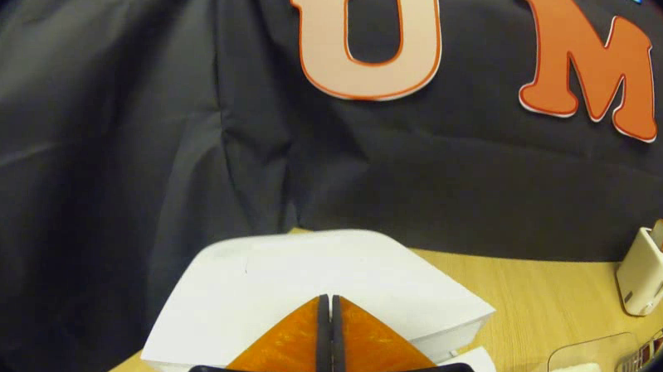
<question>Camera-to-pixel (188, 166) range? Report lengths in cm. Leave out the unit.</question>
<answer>59.9</answer>
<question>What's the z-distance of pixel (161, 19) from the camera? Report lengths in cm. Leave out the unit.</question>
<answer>45.2</answer>
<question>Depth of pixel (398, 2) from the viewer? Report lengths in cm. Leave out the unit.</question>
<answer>36.9</answer>
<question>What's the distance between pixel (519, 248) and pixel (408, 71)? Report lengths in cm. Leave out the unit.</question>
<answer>49.4</answer>
